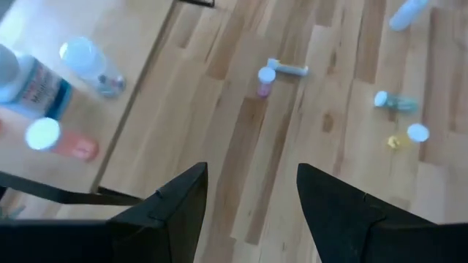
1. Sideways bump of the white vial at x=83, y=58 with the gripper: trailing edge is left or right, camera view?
Right.
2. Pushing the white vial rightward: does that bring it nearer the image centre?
Yes.
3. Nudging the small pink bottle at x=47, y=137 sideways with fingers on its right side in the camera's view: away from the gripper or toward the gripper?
Away from the gripper.
